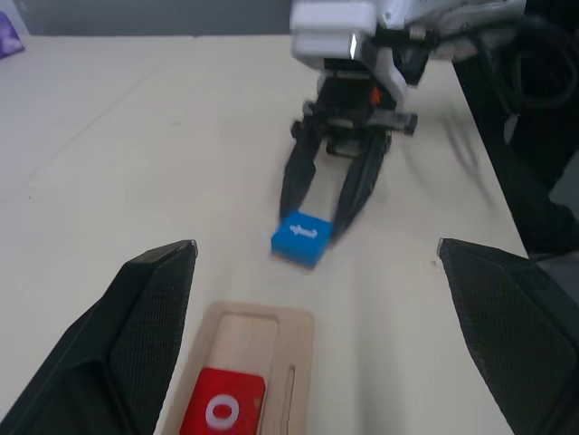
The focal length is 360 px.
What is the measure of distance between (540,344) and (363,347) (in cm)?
14.6

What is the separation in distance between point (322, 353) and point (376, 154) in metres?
0.135

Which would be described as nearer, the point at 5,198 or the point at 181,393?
the point at 181,393

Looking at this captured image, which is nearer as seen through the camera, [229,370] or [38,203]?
[229,370]

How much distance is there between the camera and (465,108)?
402mm

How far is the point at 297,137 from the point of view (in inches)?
10.78

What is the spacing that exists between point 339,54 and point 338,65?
2.3 centimetres

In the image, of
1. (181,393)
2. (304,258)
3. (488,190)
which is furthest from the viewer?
(488,190)

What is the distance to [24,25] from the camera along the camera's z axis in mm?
798

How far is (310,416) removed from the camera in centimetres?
17.5

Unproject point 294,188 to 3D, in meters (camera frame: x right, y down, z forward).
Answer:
(0.003, -0.023, 0.261)

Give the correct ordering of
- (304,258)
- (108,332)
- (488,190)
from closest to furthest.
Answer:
1. (108,332)
2. (304,258)
3. (488,190)

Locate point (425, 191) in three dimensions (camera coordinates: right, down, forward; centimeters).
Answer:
(11.4, -2.4, 29.8)

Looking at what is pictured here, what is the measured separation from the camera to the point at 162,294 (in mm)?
77

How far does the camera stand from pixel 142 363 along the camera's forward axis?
0.067 meters

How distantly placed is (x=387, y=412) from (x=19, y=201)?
13.55 inches

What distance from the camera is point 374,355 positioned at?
19.6cm

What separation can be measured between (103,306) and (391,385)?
16.2 centimetres

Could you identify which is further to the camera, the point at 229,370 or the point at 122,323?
the point at 229,370

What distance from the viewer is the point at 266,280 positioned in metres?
0.235

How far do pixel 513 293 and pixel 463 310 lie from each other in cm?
2.0

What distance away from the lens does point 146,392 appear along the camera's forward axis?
0.068m

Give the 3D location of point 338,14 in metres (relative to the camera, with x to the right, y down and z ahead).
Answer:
(0.023, -0.099, 0.168)
